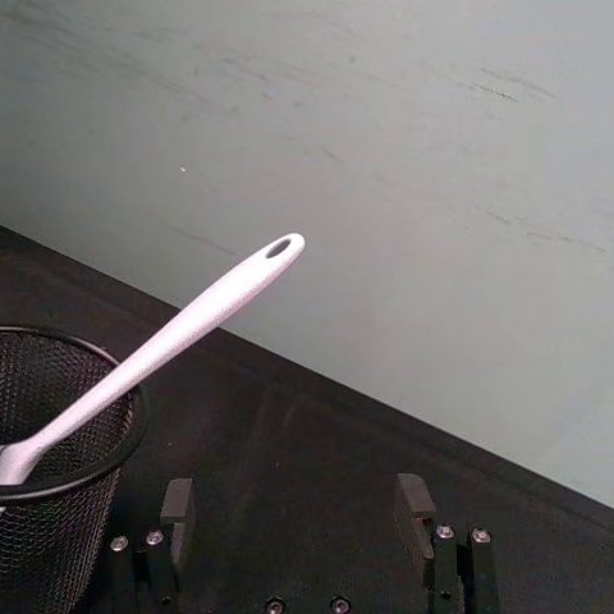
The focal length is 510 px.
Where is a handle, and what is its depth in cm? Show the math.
Location: (239, 287)
Opposite edges: (32, 444), (303, 237)
Apparent size = √((303 − 32)² + (444 − 237)²) = 341 px
True size ≈ 12.9 cm
Distance from the camera = focal length × true size ÷ apparent size = 510 × 12.9 ÷ 341 = 19.3 cm
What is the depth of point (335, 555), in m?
0.29
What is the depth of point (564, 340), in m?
0.67
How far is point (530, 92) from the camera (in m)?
0.58
